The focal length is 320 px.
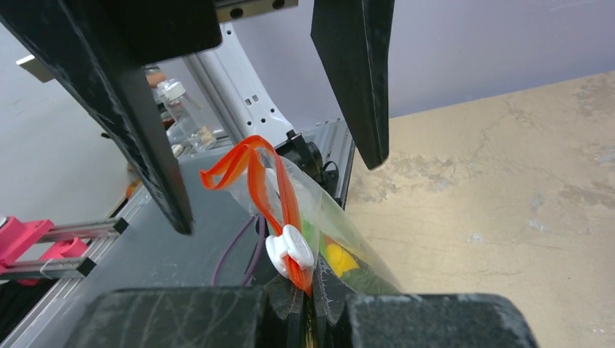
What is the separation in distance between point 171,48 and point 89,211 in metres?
2.809

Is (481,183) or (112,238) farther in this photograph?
(112,238)

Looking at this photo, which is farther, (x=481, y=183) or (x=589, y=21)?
(x=589, y=21)

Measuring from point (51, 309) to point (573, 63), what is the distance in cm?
105.4

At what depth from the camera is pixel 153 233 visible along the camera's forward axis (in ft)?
2.125

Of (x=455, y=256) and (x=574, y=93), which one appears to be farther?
(x=574, y=93)

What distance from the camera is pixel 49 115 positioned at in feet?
7.096

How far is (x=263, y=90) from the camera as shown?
0.419 metres

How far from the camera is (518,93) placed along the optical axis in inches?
22.67

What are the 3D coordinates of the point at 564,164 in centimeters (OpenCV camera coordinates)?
(34.0, -1.8, 42.0)

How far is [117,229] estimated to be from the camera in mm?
692

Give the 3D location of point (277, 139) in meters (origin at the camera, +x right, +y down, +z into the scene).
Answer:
(-0.048, -0.052, 0.428)

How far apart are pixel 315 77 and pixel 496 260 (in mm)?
495

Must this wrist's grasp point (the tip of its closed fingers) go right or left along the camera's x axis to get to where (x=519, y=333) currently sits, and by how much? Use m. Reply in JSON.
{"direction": "right", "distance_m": 0.023}

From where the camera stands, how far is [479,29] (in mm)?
556

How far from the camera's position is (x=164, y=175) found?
10.1 cm

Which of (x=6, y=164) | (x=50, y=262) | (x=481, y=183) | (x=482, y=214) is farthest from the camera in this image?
(x=6, y=164)

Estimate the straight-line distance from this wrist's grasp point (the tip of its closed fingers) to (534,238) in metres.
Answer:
0.334

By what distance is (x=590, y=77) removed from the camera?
537mm

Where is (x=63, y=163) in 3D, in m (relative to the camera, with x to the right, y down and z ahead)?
(-1.784, -0.103, 2.224)

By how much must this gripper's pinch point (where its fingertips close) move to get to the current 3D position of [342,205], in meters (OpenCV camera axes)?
(0.050, 0.009, 0.365)

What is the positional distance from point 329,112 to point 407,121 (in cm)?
18.3

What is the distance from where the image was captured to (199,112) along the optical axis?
863mm

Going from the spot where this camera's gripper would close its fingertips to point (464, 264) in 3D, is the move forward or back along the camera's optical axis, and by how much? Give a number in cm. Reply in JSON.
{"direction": "forward", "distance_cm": 22.0}

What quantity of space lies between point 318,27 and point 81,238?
839 mm

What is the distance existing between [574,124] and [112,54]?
1.934 ft

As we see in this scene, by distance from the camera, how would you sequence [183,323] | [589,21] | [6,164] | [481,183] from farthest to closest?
[6,164] > [589,21] > [481,183] > [183,323]
